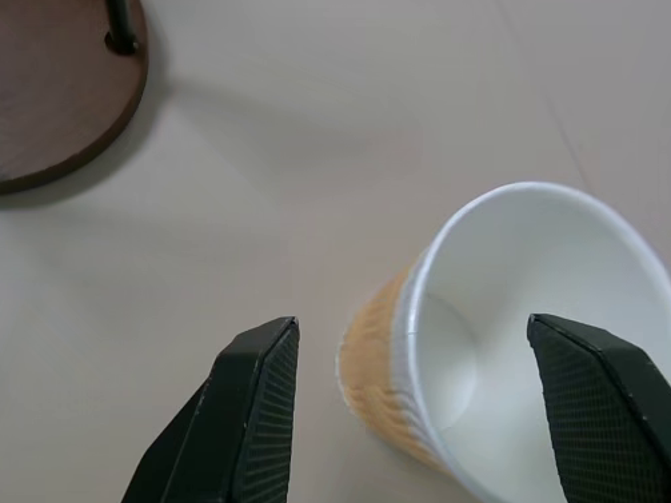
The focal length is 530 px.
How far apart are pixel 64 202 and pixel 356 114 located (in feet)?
0.363

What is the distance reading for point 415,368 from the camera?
0.105 metres

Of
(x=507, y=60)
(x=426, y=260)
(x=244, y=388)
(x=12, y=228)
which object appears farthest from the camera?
(x=507, y=60)

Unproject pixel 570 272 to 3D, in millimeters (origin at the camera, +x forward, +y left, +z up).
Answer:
(146, -67, -6)

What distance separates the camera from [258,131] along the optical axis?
0.198m

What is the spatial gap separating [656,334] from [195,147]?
6.13 inches

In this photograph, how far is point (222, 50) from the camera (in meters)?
0.201

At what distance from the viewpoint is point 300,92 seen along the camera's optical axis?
0.207 m

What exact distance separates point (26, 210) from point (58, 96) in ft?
0.122

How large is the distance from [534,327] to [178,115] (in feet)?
0.473

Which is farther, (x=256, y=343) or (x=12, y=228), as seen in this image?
(x=12, y=228)

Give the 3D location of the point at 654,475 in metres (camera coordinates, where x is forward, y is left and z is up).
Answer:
(0.059, -0.038, -0.027)

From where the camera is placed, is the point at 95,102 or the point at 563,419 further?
the point at 95,102

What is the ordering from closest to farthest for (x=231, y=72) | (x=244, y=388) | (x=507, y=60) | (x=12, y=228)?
1. (x=244, y=388)
2. (x=12, y=228)
3. (x=231, y=72)
4. (x=507, y=60)

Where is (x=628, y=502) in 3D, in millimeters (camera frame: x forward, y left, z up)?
(63, -37, -32)

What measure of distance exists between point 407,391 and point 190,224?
0.349 ft

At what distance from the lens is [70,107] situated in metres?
0.172

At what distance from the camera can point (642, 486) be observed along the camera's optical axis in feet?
0.200

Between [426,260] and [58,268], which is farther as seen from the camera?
[58,268]

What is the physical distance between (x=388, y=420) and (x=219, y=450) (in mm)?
81

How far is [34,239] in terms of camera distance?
0.166 m

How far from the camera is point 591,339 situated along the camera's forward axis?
0.082 metres

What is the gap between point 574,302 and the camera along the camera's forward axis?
0.484 ft
